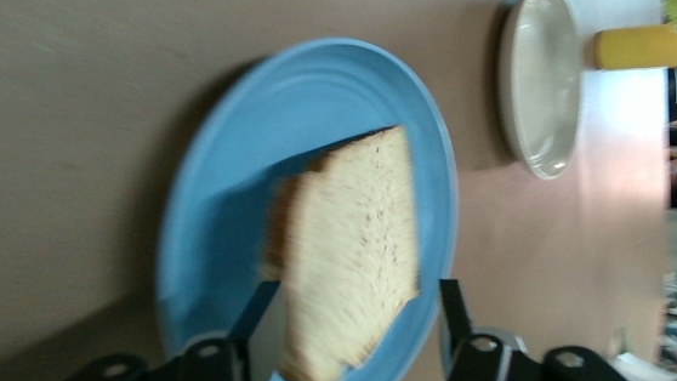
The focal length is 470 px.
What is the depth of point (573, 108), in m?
0.571
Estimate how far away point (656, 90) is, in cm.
122.6
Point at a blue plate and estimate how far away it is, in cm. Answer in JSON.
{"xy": [324, 91], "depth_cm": 25.7}
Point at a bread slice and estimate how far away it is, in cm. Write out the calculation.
Position in the image: (343, 231)
Opposite edges: (332, 149), (353, 367)
Apparent size = sqrt((353 - 332)^2 + (367 - 149)^2) = 219 px
True size ≈ 9.3 cm
Distance = focal length * true size / apparent size = 470 * 9.3 / 219 = 20.0 cm
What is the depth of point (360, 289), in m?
0.207
